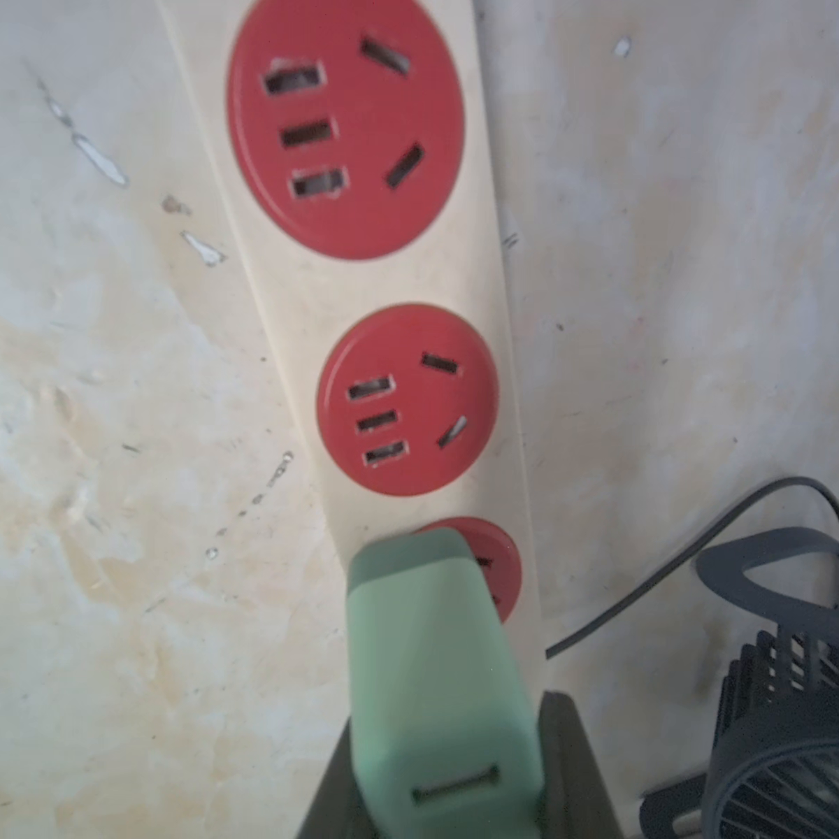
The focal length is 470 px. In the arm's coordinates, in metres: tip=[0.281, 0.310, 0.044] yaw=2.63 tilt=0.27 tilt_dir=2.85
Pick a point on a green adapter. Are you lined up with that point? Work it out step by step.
Green adapter: at (434, 668)
Where the gripper would land: (381, 581)
Gap right in the image ≈ -0.001 m
Gap up in the image ≈ 0.028 m (measured parallel to the ground, though from here the point appears below the landing spot)
Image right, in the arm's axes = (cos(yaw), sin(yaw)) = (cos(2.63), sin(2.63)) = (-0.872, 0.490)
Image up, in the arm's axes = (-sin(yaw), cos(yaw)) = (-0.490, -0.872)
Move = gap right × image right + gap up × image up = -0.001 × (-0.872, 0.490) + 0.028 × (-0.490, -0.872) = (-0.013, -0.025) m
Goal = tip + move = (0.281, 0.310) + (-0.013, -0.025) = (0.268, 0.285) m
Distance to move = √((-0.013)² + (-0.025)²) = 0.028 m
Lined up (within 0.02 m)? 0.028 ≥ 0.02, so no
